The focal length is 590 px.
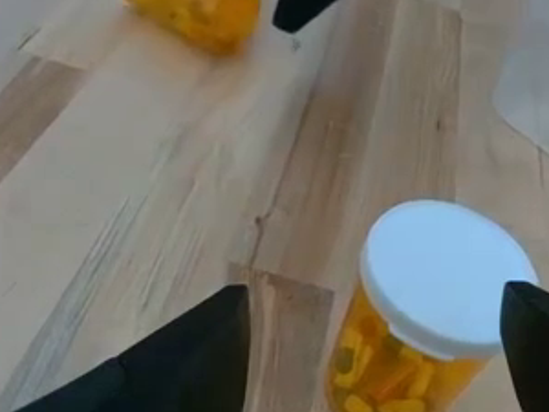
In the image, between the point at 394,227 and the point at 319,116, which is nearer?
the point at 394,227

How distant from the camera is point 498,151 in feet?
0.98

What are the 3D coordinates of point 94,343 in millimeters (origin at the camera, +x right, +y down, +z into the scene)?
(-58, 44, 197)

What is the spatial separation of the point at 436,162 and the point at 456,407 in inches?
4.99

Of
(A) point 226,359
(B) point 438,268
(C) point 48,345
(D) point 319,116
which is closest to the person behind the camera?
(A) point 226,359

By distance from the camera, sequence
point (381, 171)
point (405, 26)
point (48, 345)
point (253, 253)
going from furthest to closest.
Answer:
point (405, 26) > point (381, 171) > point (253, 253) > point (48, 345)

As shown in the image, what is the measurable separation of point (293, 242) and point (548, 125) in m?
0.15

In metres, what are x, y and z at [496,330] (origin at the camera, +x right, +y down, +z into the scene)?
(0.054, 0.030, 0.139)

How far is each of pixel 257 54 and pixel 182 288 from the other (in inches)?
6.21

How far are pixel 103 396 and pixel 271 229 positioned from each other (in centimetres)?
17.4

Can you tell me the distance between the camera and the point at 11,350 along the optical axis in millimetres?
192

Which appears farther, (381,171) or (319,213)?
(381,171)

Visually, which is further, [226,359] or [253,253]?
[253,253]

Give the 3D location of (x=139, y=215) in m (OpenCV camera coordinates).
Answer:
(-0.051, 0.004, 0.236)

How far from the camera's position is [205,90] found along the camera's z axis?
29.5cm

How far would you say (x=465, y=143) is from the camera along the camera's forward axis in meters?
0.30

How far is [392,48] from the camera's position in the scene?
1.148 feet

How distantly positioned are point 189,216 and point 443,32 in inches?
9.03

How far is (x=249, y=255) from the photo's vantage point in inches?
9.06

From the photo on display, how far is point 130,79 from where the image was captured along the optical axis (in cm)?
29.3

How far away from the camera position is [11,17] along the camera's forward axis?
313 millimetres

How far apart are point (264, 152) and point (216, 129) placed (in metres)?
0.03

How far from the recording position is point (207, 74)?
0.30 m
